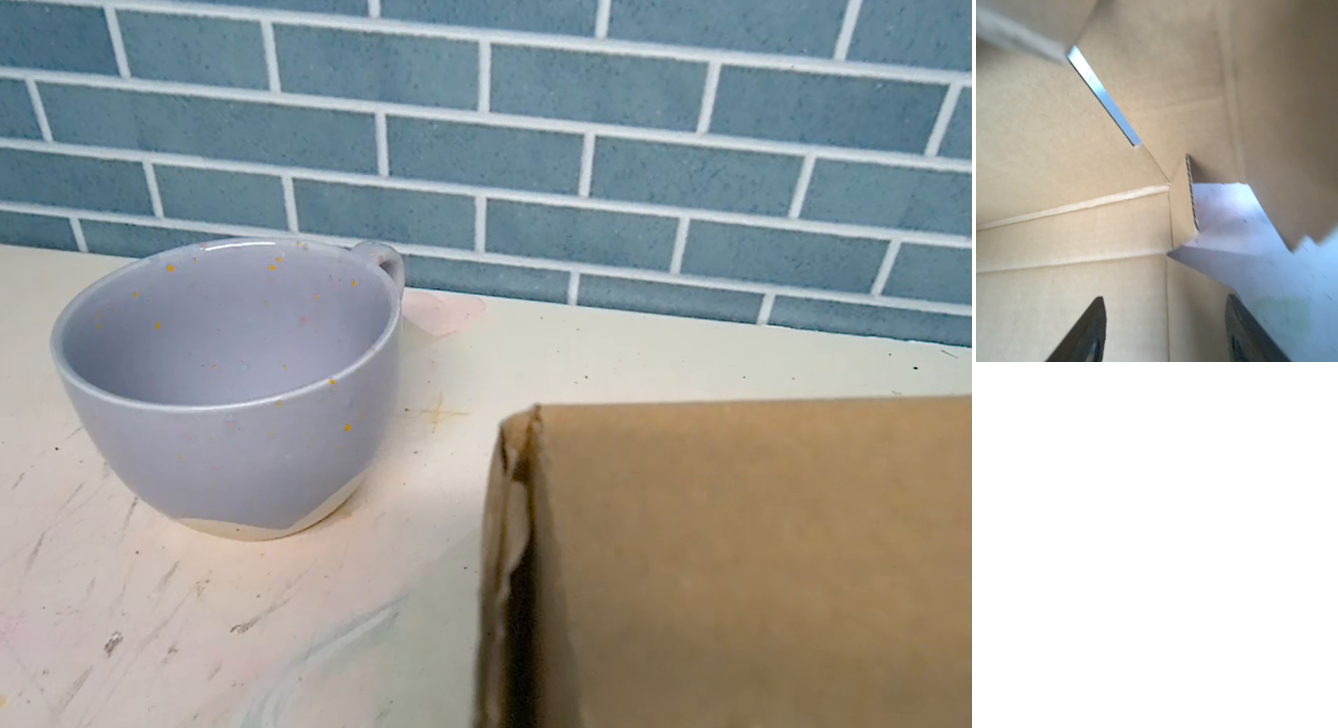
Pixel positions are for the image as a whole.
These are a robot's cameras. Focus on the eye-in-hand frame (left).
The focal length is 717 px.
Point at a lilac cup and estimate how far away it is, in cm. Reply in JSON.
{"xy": [235, 377], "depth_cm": 33.3}
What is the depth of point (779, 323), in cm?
47.9
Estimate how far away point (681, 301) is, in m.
0.478
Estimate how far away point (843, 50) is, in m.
0.384
